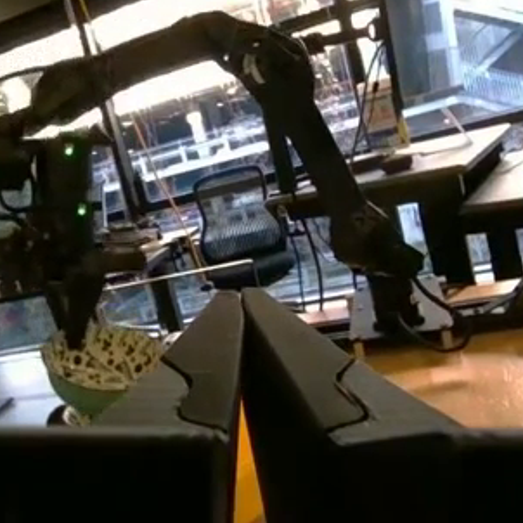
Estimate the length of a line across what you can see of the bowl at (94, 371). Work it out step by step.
Real span ≈ 9.5 cm
Opposite edges: (57, 392), (126, 329)
Span in pixels = √((126 − 57)² + (392 − 329)²) = 93 px
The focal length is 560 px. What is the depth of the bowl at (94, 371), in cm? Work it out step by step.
Distance from the camera = focal length × real span ÷ span in pixels = 560 × 9.5 ÷ 93 = 57.2 cm
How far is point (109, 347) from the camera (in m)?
0.573
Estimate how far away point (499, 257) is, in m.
1.114
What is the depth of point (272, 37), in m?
0.632
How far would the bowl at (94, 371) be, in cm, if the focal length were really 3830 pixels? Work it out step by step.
Distance from the camera = focal length × real span ÷ span in pixels = 3830 × 9.5 ÷ 93 = 391.2 cm
